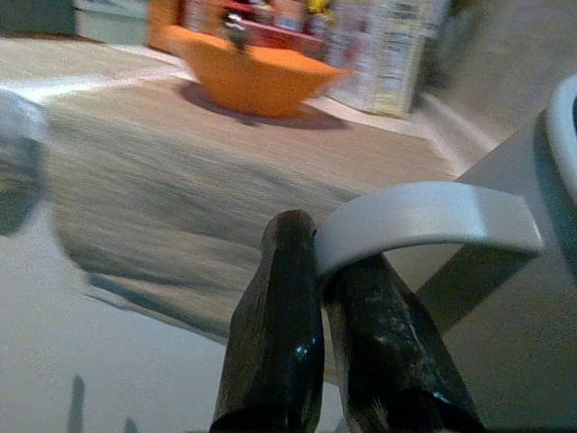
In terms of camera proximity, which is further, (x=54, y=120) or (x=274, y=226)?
(x=54, y=120)

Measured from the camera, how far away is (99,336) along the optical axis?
395 millimetres

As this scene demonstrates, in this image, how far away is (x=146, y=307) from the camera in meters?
0.355

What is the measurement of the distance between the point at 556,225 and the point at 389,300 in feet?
0.108

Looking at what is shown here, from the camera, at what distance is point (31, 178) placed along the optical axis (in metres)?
0.319

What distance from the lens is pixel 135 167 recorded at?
0.270 m

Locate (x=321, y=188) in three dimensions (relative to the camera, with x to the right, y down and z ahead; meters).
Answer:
(0.020, -0.017, 0.246)

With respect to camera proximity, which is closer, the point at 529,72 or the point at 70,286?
the point at 529,72

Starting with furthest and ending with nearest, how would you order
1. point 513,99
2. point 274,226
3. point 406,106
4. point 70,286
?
point 406,106
point 70,286
point 513,99
point 274,226

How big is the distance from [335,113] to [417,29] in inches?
6.60

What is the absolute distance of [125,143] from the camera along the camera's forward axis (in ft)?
0.872

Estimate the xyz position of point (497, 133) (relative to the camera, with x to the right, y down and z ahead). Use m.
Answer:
(0.176, -0.069, 0.310)

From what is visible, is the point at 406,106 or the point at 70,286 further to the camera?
the point at 406,106

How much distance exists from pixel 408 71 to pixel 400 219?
53.3cm

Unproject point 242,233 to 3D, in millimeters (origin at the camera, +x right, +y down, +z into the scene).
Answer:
(-37, 15, 274)

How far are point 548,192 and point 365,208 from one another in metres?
0.034

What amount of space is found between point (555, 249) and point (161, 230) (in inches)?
10.59

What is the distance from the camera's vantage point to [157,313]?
0.357 metres

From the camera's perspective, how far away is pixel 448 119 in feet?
1.529

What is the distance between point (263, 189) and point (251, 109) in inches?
5.17

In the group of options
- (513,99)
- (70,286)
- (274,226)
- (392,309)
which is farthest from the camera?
(70,286)

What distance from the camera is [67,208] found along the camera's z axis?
29.8 cm

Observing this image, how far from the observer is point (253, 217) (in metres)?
0.266
